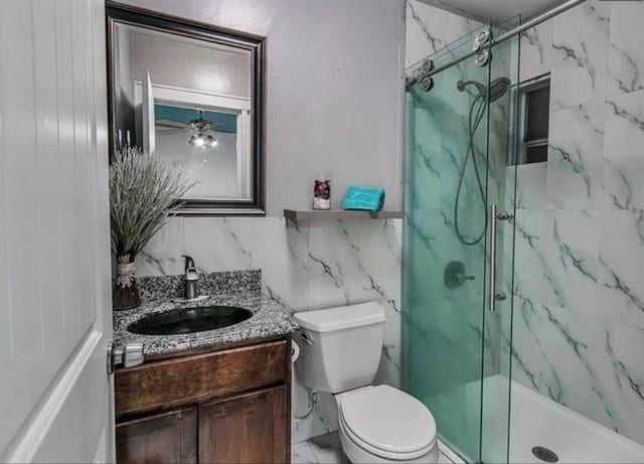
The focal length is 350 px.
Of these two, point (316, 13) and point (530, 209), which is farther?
point (530, 209)

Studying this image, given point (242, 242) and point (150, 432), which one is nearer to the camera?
point (150, 432)

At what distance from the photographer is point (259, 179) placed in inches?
64.2

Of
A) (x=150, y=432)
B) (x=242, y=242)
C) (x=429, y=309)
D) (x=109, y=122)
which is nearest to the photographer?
(x=150, y=432)

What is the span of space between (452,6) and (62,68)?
7.33 feet

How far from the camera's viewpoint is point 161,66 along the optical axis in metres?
1.46

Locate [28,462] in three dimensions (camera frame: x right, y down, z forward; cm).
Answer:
(-29, 23, 35)

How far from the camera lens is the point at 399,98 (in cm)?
196

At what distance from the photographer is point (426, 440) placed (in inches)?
50.5

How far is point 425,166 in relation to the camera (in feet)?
6.31

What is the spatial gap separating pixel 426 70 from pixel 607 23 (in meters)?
0.90

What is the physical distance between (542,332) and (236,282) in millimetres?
1832

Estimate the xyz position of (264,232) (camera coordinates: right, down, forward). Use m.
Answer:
(-0.27, 0.00, 1.66)

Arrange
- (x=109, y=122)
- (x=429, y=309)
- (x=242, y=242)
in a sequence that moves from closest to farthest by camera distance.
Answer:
(x=109, y=122) < (x=242, y=242) < (x=429, y=309)

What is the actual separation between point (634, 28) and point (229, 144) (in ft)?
6.50

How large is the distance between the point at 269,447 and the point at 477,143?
1.58 m

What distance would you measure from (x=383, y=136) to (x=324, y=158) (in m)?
0.39

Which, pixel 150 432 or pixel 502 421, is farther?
pixel 502 421

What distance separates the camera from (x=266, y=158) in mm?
1638

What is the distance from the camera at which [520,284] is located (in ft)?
7.30

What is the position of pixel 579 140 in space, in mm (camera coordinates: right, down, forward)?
(1404, -500, 1922)

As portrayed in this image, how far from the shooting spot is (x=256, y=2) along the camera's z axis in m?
1.58

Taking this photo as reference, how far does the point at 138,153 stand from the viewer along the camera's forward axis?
1.39 meters
